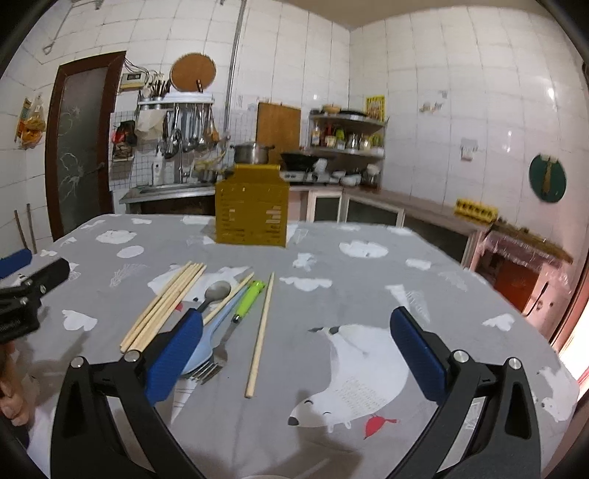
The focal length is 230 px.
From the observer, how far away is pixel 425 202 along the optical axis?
149.4cm

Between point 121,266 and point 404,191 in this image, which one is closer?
point 121,266

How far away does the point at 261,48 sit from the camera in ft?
4.810

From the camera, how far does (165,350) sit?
68mm

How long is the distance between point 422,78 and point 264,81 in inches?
55.89

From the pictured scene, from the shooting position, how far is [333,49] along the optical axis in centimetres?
181.5

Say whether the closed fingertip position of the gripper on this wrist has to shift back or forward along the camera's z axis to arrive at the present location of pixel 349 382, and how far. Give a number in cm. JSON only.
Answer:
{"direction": "forward", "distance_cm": 4.6}

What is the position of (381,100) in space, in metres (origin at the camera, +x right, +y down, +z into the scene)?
(0.850, -1.401, 1.815)

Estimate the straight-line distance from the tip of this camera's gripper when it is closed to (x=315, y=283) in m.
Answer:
0.222

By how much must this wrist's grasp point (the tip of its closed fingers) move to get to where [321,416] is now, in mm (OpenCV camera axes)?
(20, 103, 12)

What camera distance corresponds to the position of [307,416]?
0.465 ft

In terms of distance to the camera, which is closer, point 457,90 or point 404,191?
point 457,90

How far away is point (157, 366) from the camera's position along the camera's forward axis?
6.0cm

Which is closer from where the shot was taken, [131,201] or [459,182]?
[131,201]

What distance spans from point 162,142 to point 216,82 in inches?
25.59

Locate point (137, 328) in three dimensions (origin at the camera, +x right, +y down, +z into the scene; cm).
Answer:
(-18.0, 9.8, 19.9)

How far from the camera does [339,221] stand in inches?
70.62

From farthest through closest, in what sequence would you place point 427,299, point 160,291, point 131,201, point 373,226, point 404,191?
point 404,191
point 131,201
point 373,226
point 427,299
point 160,291

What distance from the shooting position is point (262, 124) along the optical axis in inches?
68.67

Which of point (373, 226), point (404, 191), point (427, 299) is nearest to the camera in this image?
point (427, 299)

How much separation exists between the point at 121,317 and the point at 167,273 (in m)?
0.125

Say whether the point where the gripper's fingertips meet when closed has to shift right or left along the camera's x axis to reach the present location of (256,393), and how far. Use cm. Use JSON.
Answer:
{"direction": "left", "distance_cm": 3.5}

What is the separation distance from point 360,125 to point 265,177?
1.862 metres

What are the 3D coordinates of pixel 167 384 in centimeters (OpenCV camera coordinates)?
(-4.9, 5.4, 6.4)

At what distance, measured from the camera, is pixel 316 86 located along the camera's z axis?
6.207ft

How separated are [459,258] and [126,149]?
2.183 metres

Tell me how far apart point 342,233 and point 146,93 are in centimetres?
166.9
